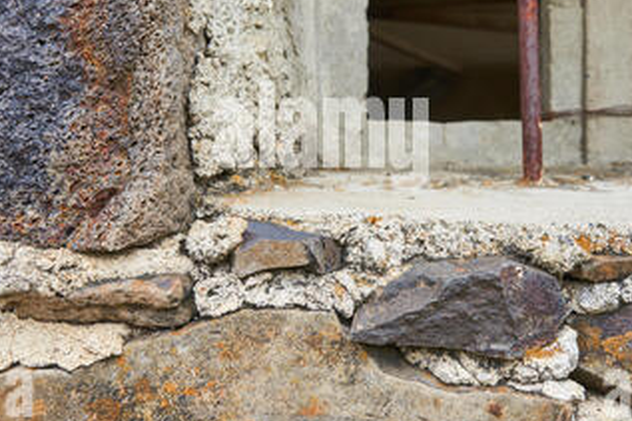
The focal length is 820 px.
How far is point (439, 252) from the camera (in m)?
0.615
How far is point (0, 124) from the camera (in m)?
0.602
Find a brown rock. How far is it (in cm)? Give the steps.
Position in the image: (114, 302)
Opposite edges: (4, 308), (192, 300)
Span in the image = √((192 - 4)² + (308 - 300)²) = 188 px
Real span ≈ 13.8 cm
Distance = focal length · real span / span in the image = 820 · 13.8 / 188 = 60.2 cm
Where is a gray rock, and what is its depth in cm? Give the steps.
Position in the image: (465, 308)
Opposite edges: (355, 314), (565, 304)
Span in the image = √((565 - 355)² + (314 - 304)²) = 210 px
Real span ≈ 15.1 cm
Distance = focal length · real span / span in the image = 820 · 15.1 / 210 = 59.0 cm
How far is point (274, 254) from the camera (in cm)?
61.2
